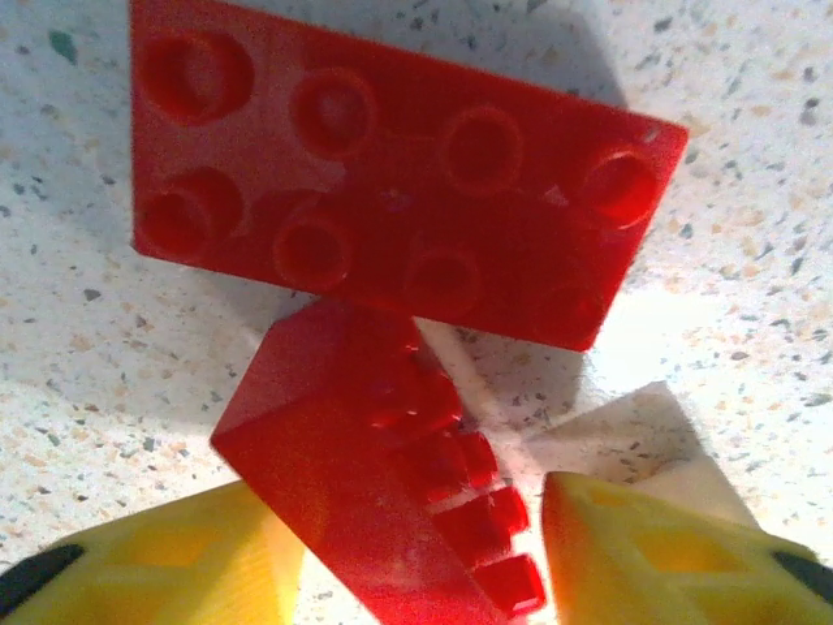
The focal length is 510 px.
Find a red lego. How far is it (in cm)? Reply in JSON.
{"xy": [310, 159], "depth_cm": 5.8}
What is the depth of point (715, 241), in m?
0.083
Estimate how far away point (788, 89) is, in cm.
7.2
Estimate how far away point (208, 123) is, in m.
0.056
